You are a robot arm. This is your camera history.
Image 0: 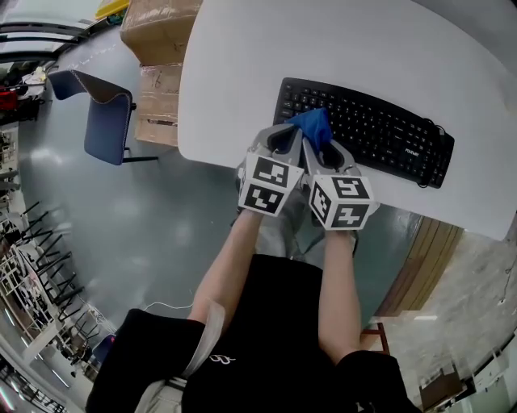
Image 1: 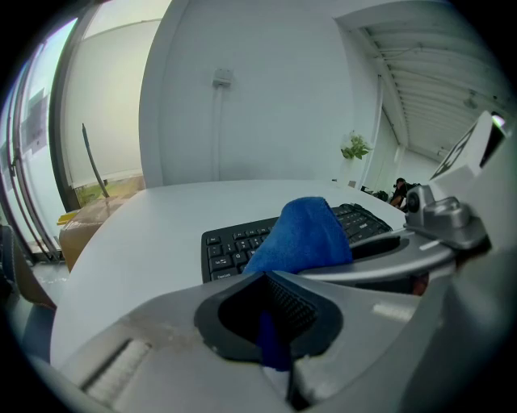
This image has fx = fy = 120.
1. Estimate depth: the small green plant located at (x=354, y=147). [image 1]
Roughly 47.3 centimetres.
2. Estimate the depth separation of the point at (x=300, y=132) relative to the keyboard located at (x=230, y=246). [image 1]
Roughly 55.2 centimetres farther from the camera.
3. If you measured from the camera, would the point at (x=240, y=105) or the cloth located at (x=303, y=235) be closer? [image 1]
It looks like the cloth located at (x=303, y=235) is nearer.
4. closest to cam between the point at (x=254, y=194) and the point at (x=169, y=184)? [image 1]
It looks like the point at (x=254, y=194) is nearer.
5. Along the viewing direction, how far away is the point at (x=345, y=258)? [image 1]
Estimated at 7.4 centimetres.
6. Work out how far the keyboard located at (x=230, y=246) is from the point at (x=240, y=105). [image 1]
About 67.0 centimetres apart.
